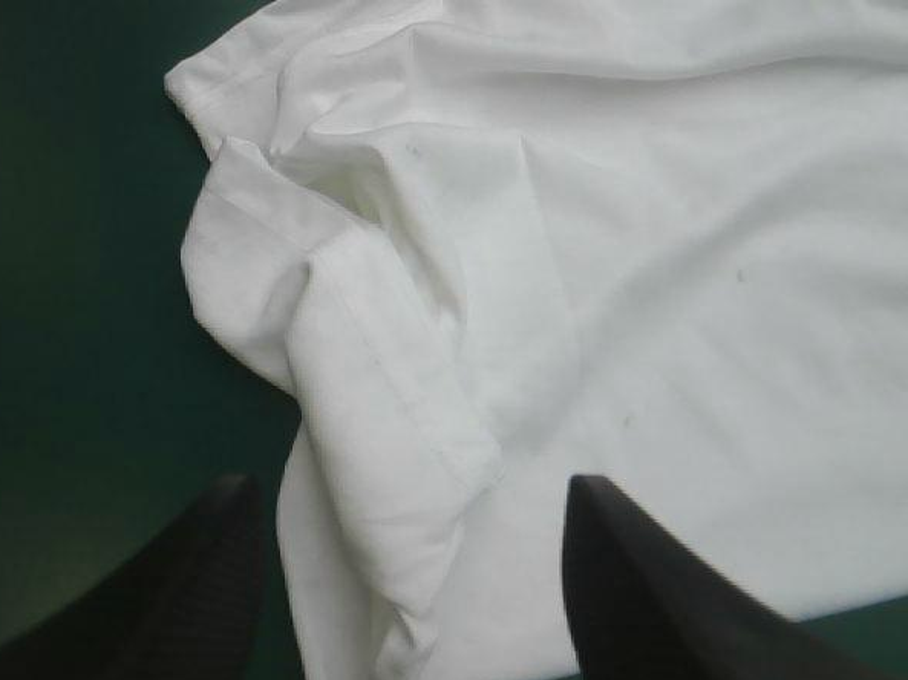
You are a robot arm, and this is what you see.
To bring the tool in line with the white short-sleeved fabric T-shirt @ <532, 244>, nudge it right.
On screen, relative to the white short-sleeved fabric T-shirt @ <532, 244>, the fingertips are lower.
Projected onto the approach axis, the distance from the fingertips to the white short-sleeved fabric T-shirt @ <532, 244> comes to 0.20 m.
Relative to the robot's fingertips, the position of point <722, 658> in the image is lower.
